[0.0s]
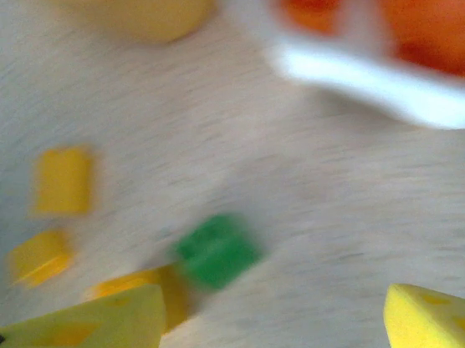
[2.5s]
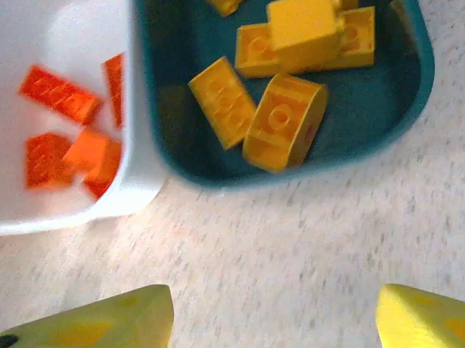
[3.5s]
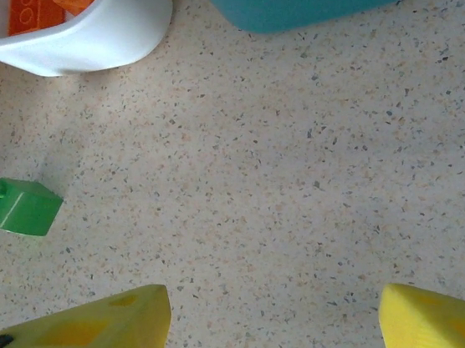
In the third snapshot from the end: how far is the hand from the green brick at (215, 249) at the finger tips 7.1 cm
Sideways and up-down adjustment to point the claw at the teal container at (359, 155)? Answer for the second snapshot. Right 4.4 cm, then up 1.1 cm
